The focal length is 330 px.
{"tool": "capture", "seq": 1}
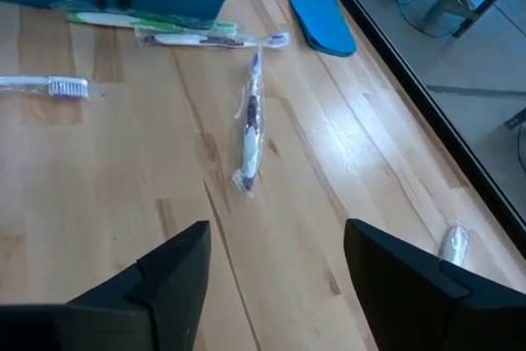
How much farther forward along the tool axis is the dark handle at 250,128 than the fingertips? 232 mm
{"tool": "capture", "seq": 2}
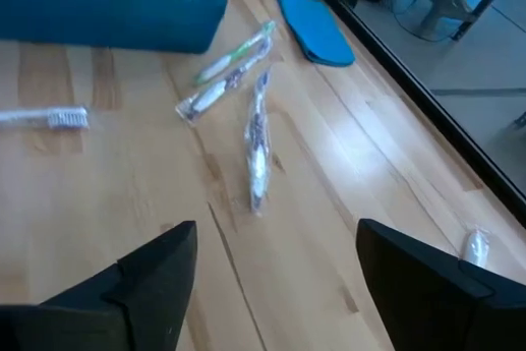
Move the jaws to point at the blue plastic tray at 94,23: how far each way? left: 172 mm, up: 87 mm
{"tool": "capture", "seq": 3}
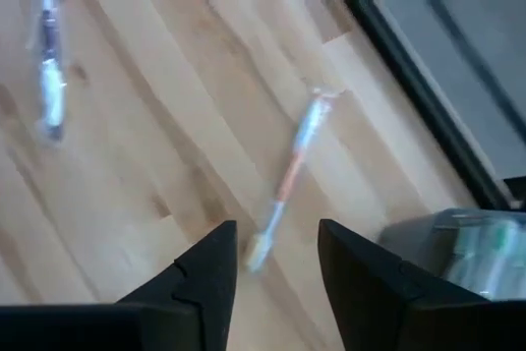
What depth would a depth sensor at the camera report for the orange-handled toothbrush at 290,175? 312 mm
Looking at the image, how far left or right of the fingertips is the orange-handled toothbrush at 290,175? right: 23 mm
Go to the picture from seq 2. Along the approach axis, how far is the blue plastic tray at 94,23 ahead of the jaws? 270 mm
